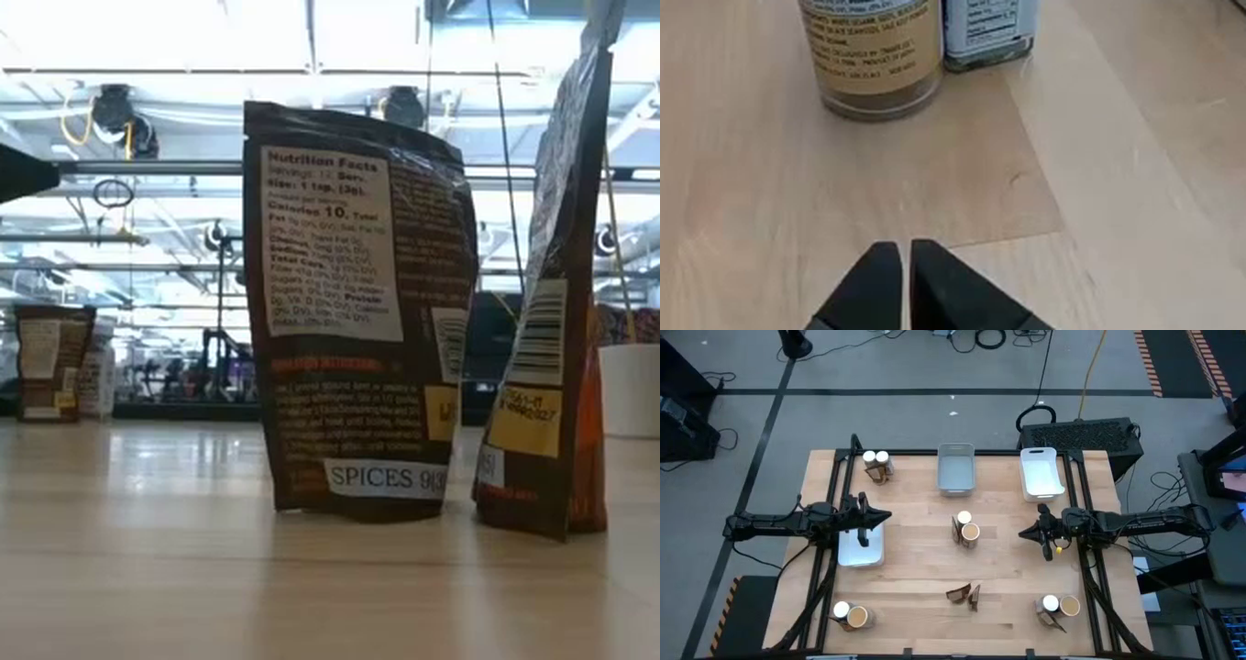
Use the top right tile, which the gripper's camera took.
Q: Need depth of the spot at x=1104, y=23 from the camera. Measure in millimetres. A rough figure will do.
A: about 306 millimetres
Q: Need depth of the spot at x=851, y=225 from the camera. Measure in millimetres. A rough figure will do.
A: about 218 millimetres
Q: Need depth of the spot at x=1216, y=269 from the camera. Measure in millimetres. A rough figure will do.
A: about 206 millimetres
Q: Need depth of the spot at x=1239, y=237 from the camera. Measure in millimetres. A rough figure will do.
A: about 215 millimetres
